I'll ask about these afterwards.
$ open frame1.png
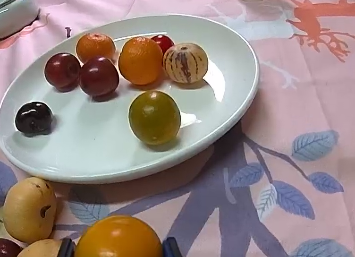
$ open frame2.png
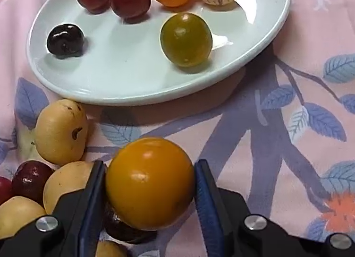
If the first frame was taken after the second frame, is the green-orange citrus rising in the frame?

no

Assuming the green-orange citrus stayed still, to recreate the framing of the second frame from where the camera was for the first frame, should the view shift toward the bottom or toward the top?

toward the bottom

